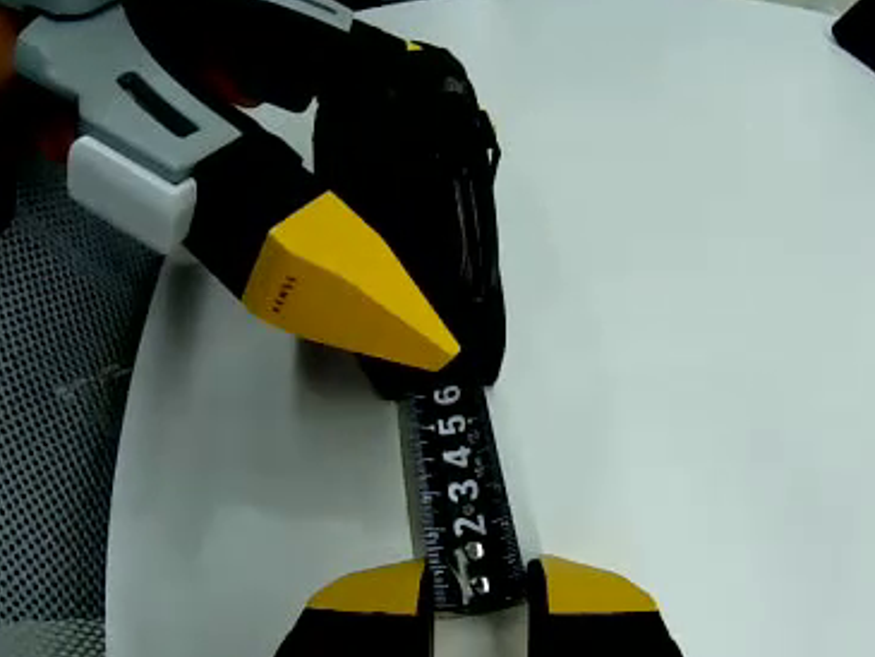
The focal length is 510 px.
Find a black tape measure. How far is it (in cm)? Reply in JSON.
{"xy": [473, 557], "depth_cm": 10.9}
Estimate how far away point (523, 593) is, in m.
0.10
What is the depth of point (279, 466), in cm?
15.0
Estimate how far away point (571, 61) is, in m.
0.31
